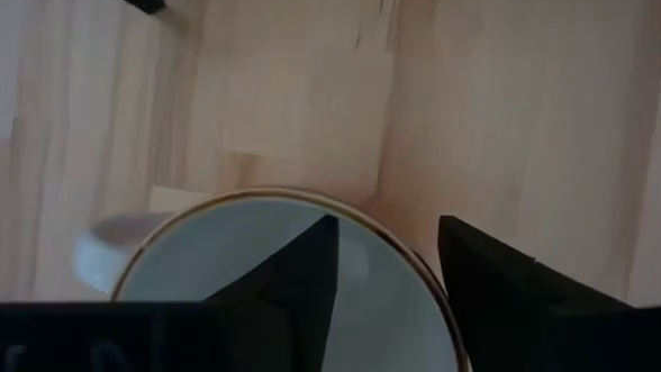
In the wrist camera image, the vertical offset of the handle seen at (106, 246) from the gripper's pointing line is 55 millimeters down.
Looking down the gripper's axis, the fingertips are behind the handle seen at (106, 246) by 84 millimeters.
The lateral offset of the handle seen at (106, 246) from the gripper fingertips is 158 millimeters to the left.
